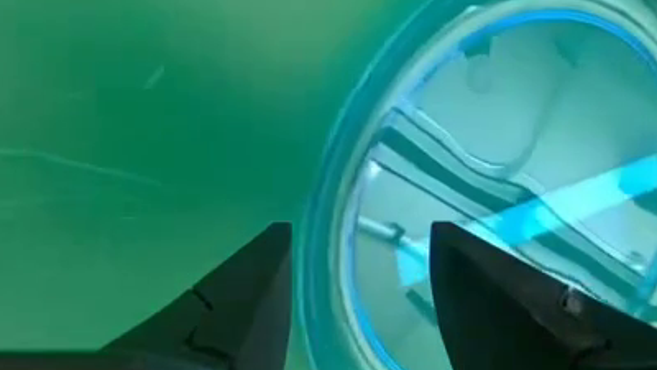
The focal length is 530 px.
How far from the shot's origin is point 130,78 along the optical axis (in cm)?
11.5

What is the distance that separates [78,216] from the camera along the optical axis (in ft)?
0.390

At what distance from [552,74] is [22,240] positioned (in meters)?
0.152

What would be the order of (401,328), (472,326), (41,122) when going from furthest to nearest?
(401,328) → (41,122) → (472,326)

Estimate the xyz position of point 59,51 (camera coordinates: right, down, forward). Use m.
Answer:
(-0.057, -0.028, 0.108)

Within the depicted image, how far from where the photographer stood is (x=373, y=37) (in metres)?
0.136

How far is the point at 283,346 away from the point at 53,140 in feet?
0.219

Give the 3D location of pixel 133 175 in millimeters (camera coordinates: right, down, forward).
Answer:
(-45, -2, 121)

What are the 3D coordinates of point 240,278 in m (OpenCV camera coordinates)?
(-0.013, 0.014, 0.079)

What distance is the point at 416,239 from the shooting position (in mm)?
158

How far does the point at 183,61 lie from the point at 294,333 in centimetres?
7.9

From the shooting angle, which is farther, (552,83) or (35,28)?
(552,83)

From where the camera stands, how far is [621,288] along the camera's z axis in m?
0.201

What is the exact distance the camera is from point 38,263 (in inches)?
4.66

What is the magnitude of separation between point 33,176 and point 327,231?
0.239 ft

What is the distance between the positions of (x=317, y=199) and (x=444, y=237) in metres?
0.049

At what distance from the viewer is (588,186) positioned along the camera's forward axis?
18.3 cm

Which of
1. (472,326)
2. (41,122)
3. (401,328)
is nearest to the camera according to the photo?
(472,326)

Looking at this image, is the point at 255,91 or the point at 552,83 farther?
the point at 552,83

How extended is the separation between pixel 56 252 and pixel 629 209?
184mm

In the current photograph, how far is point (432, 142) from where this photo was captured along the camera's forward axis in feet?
0.503

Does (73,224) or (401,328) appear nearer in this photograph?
(73,224)

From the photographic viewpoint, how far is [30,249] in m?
0.117
